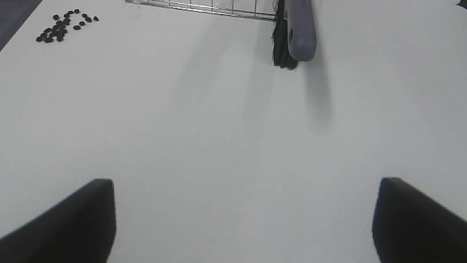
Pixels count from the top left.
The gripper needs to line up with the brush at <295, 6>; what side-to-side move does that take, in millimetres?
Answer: right: 63 mm
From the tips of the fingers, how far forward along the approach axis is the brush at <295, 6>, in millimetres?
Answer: about 337 mm
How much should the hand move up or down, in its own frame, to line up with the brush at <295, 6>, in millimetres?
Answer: up: 20 mm
